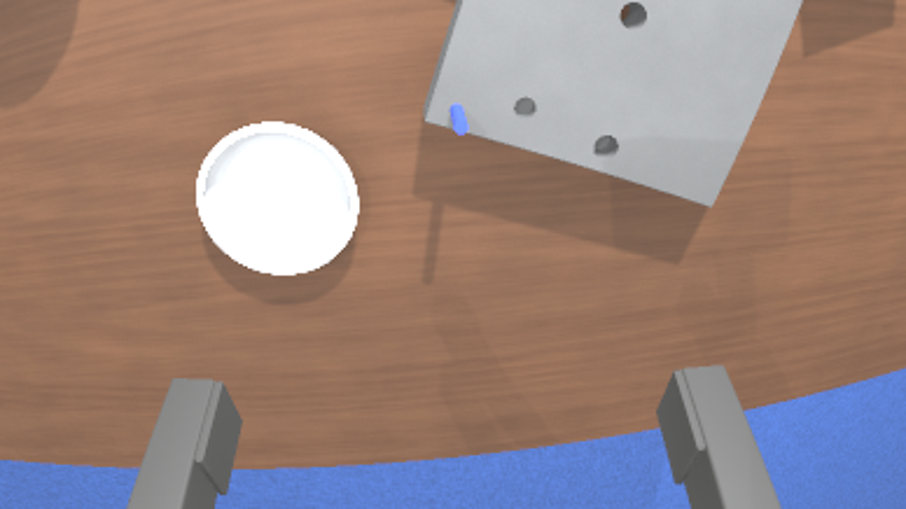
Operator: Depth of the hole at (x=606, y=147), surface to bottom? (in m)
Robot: 0.01
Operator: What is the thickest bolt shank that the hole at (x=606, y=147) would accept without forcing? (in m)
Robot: 0.01
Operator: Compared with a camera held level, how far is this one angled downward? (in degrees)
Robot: 59
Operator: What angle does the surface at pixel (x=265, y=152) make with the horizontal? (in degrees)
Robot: 2
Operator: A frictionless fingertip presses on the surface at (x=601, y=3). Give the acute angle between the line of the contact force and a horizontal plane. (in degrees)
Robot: 90
